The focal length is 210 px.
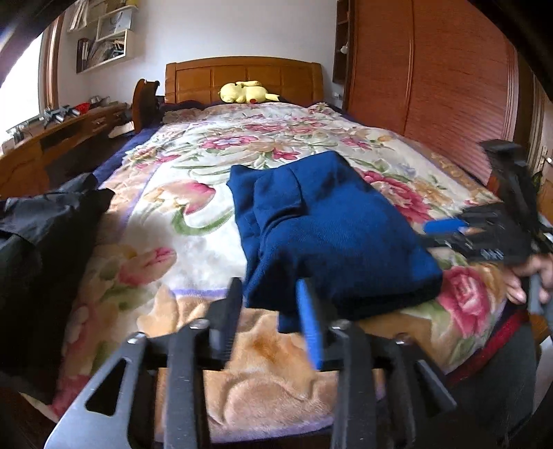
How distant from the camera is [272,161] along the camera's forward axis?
0.532 metres

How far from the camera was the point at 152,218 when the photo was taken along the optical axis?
0.309m

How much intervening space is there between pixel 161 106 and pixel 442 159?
173.8 centimetres

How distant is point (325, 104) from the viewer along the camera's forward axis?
1.470 meters

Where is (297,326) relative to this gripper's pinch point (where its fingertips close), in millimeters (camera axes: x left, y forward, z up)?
(-21, 24, -39)

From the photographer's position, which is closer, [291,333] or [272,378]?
[272,378]

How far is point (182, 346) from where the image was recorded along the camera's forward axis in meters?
0.061

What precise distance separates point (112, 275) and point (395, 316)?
31.7cm

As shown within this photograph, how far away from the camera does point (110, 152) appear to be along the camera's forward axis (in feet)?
2.893

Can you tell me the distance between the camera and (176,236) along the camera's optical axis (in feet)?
0.898

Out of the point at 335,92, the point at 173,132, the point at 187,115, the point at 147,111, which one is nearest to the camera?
the point at 173,132

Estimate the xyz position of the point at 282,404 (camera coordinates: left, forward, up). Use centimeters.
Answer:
(-0.8, 11.1, -11.8)

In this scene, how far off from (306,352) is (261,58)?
1953 mm

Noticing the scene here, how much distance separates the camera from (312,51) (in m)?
1.408

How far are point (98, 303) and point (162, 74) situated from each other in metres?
1.940

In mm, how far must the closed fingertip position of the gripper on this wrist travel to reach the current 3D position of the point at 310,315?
49

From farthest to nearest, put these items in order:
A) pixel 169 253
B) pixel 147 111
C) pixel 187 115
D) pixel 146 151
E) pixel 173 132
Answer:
pixel 187 115 > pixel 147 111 > pixel 173 132 > pixel 146 151 > pixel 169 253

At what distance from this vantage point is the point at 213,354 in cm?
6.5

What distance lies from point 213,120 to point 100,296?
44.64 inches

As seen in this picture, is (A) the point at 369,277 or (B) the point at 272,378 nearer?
(B) the point at 272,378

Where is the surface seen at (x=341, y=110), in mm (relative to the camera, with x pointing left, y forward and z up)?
(-559, 1419, 966)

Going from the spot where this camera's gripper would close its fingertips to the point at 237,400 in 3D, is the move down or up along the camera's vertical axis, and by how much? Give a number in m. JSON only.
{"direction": "down", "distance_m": 0.080}

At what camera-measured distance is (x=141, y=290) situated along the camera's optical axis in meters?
0.187

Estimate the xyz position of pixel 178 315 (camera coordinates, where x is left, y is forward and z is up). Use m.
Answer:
(0.080, 0.161, -0.072)

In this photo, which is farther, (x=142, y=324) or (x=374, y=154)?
(x=374, y=154)

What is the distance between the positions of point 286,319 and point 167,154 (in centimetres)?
63.4

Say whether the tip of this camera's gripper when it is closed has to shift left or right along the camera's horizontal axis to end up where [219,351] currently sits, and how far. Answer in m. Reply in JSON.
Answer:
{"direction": "left", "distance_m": 0.018}
